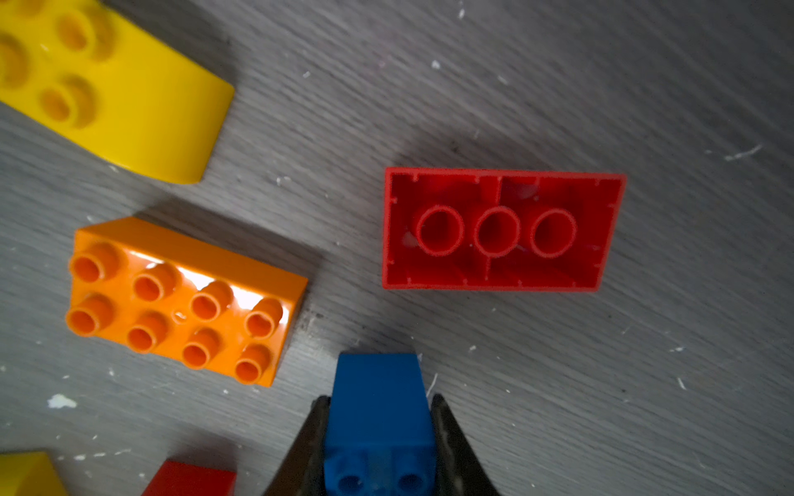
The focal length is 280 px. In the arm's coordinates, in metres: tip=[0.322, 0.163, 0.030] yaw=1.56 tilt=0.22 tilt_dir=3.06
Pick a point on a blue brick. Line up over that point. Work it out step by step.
Blue brick: pixel (378, 429)
Going straight down, the gripper lands at: (384, 409)
Offset right in the image ≈ -0.002 m
Offset up in the image ≈ 0.006 m, ignoring height (the point only appears below the landing spot because of the viewpoint)
Image right, in the arm's axes = (cos(yaw), sin(yaw)) = (cos(1.56), sin(1.56)) = (0.011, 1.000)
Image up, in the arm's axes = (-sin(yaw), cos(yaw)) = (-1.000, 0.011)
Move = offset right × image right + offset up × image up = -0.002 × (0.011, 1.000) + 0.006 × (-1.000, 0.011) = (-0.006, -0.002) m
Target = tip + move = (0.322, 0.163) + (-0.006, -0.002) = (0.316, 0.161) m
Length of the move = √((-0.006)² + (-0.002)²) = 0.006 m
Lined up before the move (within 0.02 m)? 0.006 < 0.02, so yes
